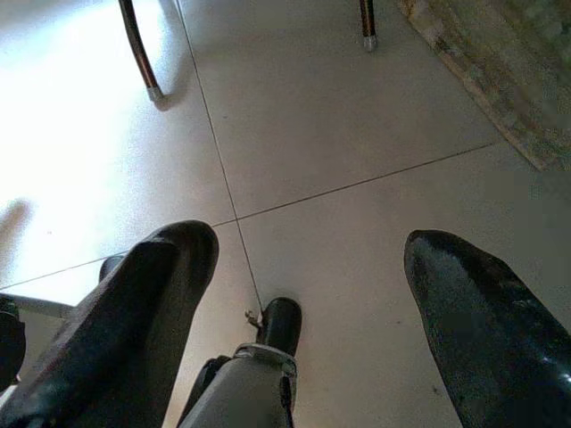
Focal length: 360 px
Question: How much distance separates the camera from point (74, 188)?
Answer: Roughly 653 millimetres.

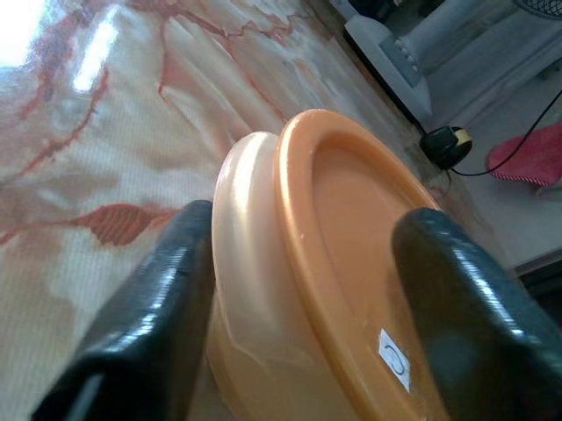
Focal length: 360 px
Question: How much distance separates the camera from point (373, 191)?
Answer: Roughly 147 millimetres.

